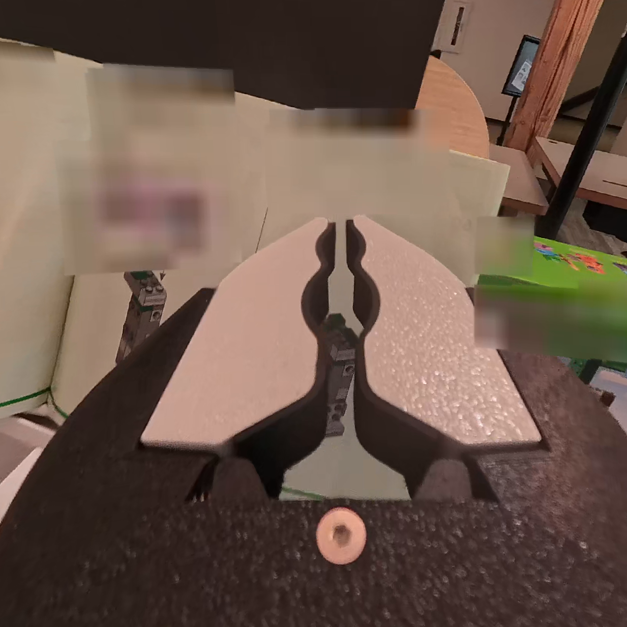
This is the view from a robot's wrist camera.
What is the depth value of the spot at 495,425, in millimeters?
68
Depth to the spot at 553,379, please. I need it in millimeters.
74
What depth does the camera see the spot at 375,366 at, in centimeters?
7.8
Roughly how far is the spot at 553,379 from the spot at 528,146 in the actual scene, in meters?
2.444
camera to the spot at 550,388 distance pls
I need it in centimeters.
7.2
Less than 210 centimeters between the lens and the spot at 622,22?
Nope
